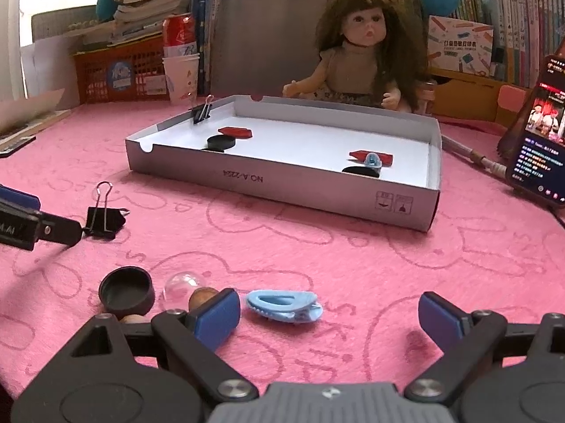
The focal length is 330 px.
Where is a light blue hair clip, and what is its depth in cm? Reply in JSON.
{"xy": [285, 307], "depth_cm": 15.5}
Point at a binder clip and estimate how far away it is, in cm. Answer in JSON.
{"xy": [102, 218], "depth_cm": 20.7}
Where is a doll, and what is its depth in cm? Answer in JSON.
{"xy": [362, 62], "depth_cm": 47.2}
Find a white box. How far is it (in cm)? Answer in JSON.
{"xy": [292, 187], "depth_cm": 25.2}
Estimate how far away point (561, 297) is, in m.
0.181
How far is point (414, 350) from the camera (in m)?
0.150
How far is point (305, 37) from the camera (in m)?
0.549
